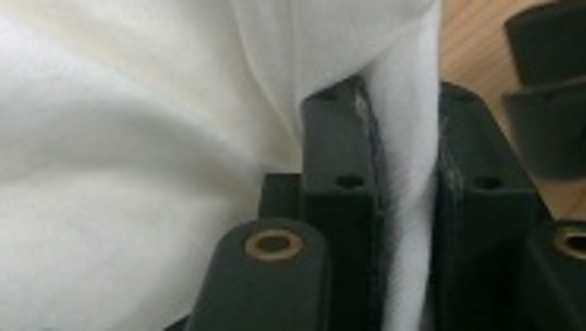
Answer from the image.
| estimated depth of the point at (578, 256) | 7.0 centimeters |
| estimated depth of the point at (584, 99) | 15.3 centimeters |
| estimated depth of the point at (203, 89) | 15.1 centimeters |
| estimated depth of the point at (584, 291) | 6.6 centimeters |
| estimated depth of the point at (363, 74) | 10.7 centimeters |
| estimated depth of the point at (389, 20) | 10.4 centimeters |
